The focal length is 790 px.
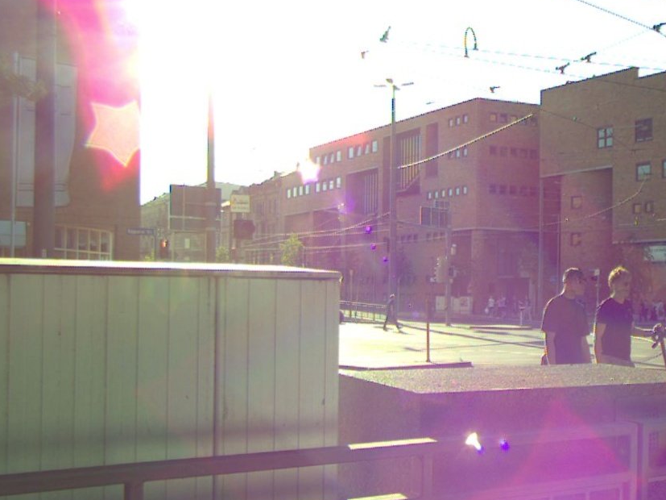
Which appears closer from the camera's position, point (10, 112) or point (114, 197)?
point (10, 112)

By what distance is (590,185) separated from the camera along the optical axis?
71943 mm

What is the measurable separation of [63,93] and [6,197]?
3.19 m

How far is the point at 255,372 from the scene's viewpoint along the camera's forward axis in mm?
15317

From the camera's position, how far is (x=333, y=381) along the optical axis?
45.0 feet

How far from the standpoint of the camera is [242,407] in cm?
1073

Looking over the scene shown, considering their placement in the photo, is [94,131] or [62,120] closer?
[62,120]

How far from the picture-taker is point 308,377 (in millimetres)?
14200

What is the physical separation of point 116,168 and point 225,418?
20008mm

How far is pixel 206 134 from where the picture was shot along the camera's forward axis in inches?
1310

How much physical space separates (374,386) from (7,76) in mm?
7607

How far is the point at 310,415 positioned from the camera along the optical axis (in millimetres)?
9870

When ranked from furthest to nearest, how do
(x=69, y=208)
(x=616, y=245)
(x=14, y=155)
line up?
(x=616, y=245), (x=69, y=208), (x=14, y=155)

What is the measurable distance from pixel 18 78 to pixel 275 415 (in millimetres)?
7591

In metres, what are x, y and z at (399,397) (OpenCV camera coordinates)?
(0.99, 2.11, 11.63)

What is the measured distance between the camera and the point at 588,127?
71.6 m

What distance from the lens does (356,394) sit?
11.7 m

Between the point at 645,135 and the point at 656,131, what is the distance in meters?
1.11

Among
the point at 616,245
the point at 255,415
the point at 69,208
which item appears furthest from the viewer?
the point at 616,245

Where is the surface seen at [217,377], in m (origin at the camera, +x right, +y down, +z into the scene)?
(-1.97, 2.12, 13.79)

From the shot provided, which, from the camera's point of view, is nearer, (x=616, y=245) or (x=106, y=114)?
(x=106, y=114)

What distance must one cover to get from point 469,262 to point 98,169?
176 ft

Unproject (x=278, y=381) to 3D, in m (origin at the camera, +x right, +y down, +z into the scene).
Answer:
(-0.94, 2.20, 13.88)
